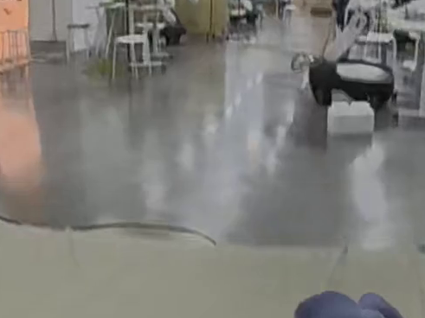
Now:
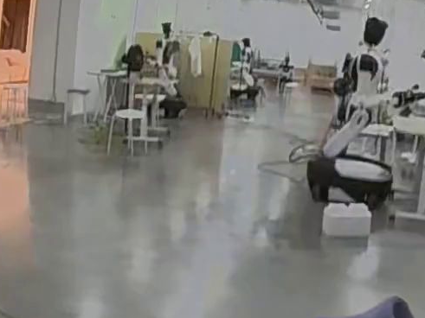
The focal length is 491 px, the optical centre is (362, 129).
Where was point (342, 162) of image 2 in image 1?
[343, 66]
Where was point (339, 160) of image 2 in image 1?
[340, 64]
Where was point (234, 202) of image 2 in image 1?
[240, 112]
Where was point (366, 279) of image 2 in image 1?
[372, 171]
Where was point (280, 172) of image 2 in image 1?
[284, 83]
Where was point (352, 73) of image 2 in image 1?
out of view
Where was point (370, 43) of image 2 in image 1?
out of view
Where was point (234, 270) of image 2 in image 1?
[242, 169]
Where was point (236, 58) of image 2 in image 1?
out of view
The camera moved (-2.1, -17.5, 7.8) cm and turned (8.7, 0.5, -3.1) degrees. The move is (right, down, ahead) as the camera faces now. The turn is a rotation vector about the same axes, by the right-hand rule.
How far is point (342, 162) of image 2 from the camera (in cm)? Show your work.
Match in image 1: (343, 66)
Lens distortion: small
Corrected for the turn = (343, 66) rotated by (-8.7, -0.5, 3.1) degrees = (340, 140)
Shift in y = 140 - 162 = -22 px
Pixels from centre = 140 - 129 = 11 px
Depth = (focal length × move down - pixels from centre × move ahead) / shift = (491 × (-17.5) - 11 × 7.8) / (-22) = (-8592.5 - 85.8) / (-22) = -8678.3 / (-22) = 394.5 cm
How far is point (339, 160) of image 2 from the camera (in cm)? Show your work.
Match in image 1: (340, 64)
Lens distortion: small
Corrected for the turn = (340, 64) rotated by (-8.7, -0.5, 3.1) degrees = (337, 138)
Shift in y = 138 - 160 = -22 px
Pixels from centre = 138 - 129 = 9 px
Depth = (focal length × move down - pixels from centre × move ahead) / shift = (491 × (-17.5) - 9 × 7.8) / (-22) = (-8592.5 - 70.2) / (-22) = -8662.7 / (-22) = 393.8 cm
